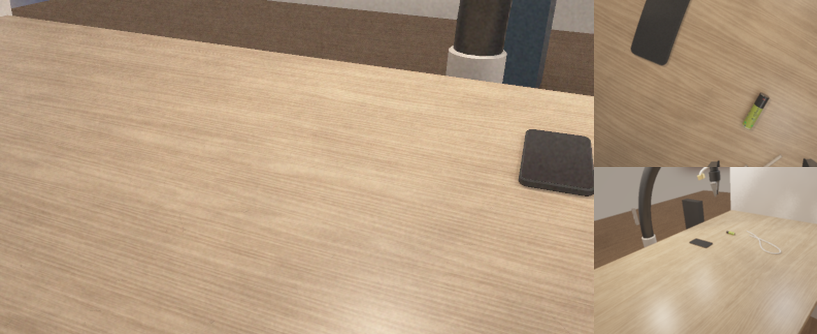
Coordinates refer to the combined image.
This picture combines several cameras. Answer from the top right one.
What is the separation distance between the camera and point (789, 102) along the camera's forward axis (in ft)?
1.19

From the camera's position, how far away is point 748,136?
0.39m

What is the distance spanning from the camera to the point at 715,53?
35.3 cm

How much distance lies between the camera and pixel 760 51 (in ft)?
1.13

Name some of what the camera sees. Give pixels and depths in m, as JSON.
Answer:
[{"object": "phone", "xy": [662, 18], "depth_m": 0.338}, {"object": "battery", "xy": [755, 110], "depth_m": 0.354}]

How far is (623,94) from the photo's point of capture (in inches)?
15.45

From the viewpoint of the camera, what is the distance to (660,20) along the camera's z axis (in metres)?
0.34

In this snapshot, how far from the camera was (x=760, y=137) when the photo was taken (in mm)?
386

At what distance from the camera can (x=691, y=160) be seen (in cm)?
41.7

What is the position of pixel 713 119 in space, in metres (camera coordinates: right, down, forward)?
(0.014, 0.063, 0.385)
